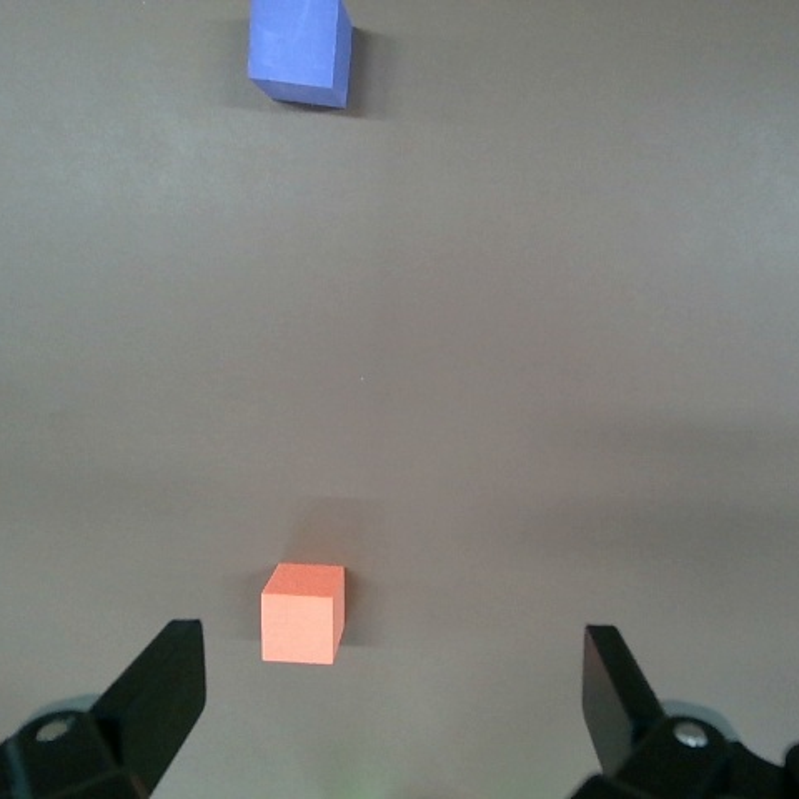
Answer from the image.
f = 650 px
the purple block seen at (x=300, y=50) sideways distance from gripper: 8.3 centimeters to the left
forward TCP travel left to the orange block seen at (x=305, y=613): 35.2 centimeters
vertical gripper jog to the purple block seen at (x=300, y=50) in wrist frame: 26.7 centimeters up
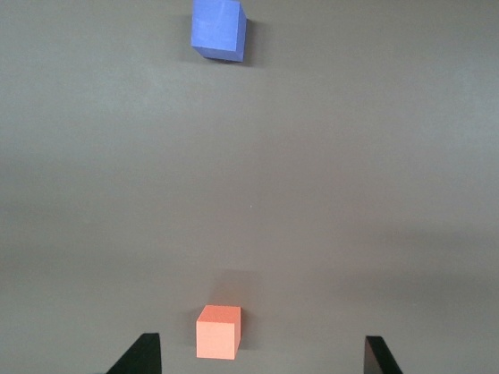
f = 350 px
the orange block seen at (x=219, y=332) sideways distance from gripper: 9.2 centimeters to the left
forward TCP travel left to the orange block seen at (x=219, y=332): 35.3 centimeters
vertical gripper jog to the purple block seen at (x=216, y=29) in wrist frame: 26.5 centimeters up
